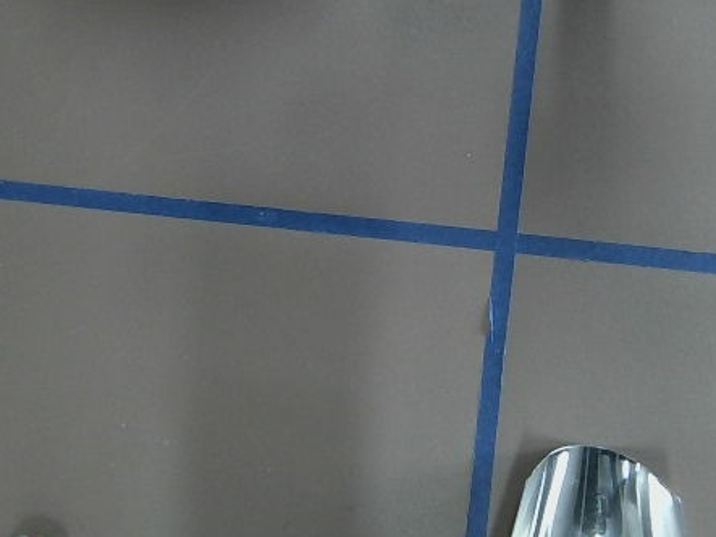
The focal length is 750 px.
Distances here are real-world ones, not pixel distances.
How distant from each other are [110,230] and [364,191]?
0.436 feet

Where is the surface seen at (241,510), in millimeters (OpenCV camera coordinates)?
(-58, 121, 384)

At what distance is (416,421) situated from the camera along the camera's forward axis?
378 mm

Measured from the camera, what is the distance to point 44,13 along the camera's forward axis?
1.285 feet

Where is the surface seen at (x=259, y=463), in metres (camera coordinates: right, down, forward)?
(-0.050, 0.098, 0.384)

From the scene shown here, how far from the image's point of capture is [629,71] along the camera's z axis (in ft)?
1.209

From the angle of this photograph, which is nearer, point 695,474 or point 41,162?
point 695,474

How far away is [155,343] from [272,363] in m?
0.061

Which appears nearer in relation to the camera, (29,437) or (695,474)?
(695,474)

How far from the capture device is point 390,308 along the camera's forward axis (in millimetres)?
378

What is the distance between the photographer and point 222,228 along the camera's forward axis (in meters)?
0.385

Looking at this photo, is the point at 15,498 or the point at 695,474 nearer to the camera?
the point at 695,474

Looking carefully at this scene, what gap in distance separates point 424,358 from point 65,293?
0.188 meters

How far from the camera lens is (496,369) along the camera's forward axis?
374 millimetres

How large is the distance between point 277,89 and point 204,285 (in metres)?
0.107

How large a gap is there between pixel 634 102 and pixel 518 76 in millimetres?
59

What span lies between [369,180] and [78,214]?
15.2 cm

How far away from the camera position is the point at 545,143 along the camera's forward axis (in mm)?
372

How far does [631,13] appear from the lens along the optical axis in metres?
0.368

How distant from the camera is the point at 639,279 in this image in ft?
1.210

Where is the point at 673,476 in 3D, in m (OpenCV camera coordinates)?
(0.154, 0.102, 0.368)
